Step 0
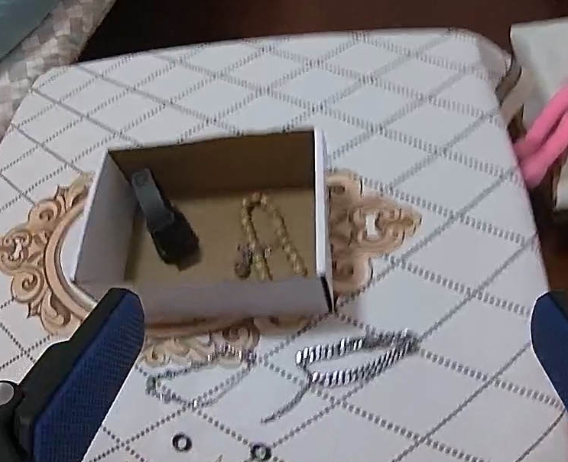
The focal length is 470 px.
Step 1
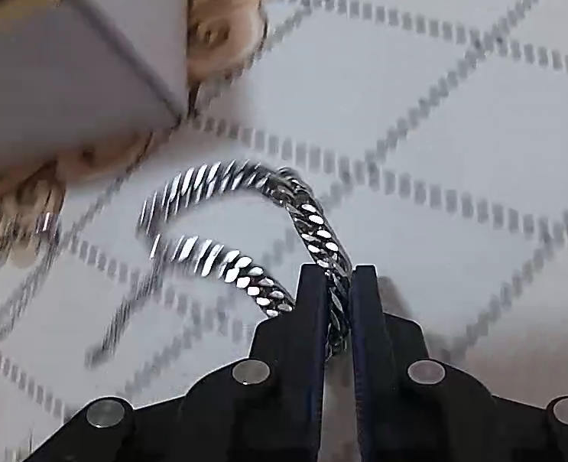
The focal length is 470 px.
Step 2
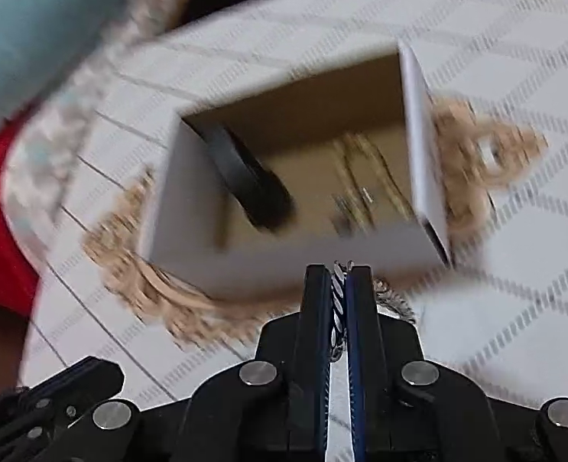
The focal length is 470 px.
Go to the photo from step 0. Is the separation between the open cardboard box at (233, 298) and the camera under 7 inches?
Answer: No
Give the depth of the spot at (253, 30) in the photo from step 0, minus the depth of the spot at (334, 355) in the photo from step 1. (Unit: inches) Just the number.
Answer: 42.6
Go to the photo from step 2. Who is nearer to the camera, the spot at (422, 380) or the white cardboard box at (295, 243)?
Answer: spot at (422, 380)
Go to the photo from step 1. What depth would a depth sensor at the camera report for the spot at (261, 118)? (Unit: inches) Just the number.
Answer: 5.8
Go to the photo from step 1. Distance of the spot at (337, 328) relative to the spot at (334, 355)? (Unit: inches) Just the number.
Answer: 0.4
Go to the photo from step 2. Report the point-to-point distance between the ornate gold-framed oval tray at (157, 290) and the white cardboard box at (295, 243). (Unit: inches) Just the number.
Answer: 6.6
